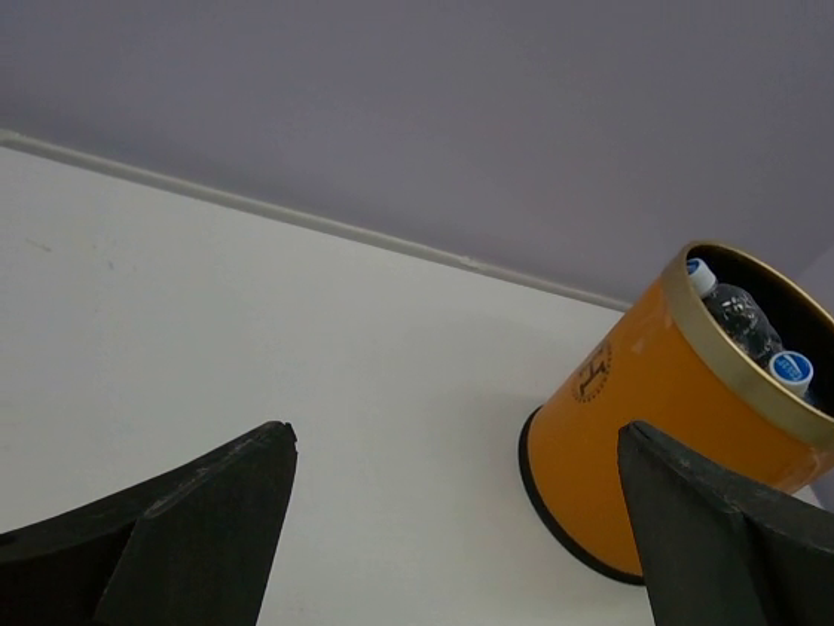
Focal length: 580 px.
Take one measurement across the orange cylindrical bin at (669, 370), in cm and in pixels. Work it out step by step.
True span ~ 33.6 cm
Opposite edges: (534, 504), (827, 313)
Span in pixels = sqrt((827 - 534)**2 + (504 - 313)**2) = 350 px
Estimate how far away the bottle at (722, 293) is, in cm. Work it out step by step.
True span ~ 10.3 cm
Opposite edges: (692, 258), (773, 355)
Span in pixels = sqrt((773 - 692)**2 + (355 - 258)**2) = 126 px
Distance = focal length * true span / span in pixels = 580 * 10.3 / 126 = 47.4 cm
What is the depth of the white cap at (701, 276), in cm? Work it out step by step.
True span ~ 3.3 cm
Opposite edges: (689, 259), (711, 291)
Span in pixels = sqrt((711 - 689)**2 + (291 - 259)**2) = 39 px
Distance = focal length * true span / span in pixels = 580 * 3.3 / 39 = 49.1 cm
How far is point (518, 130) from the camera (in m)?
0.707
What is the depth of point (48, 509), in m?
0.382
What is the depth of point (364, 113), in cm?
65.8
